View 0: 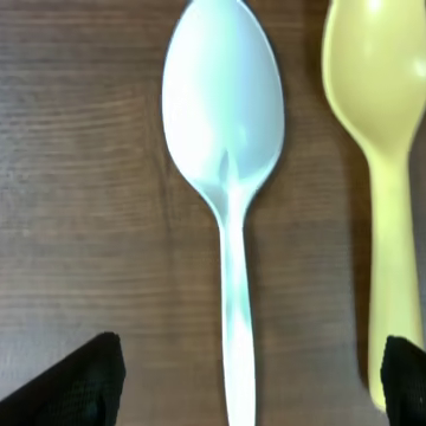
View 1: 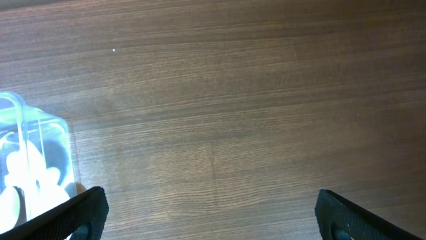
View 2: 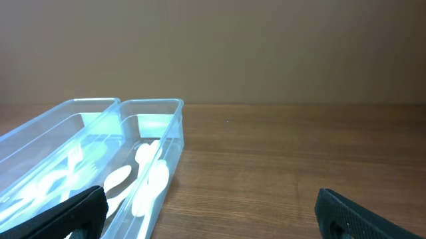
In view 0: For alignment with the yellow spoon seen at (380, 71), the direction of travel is right.
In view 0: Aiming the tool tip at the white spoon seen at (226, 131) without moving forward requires 0.8 cm to the left and 4.5 cm up.
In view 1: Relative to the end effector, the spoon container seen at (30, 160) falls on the left.
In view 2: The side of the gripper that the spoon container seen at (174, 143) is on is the left.
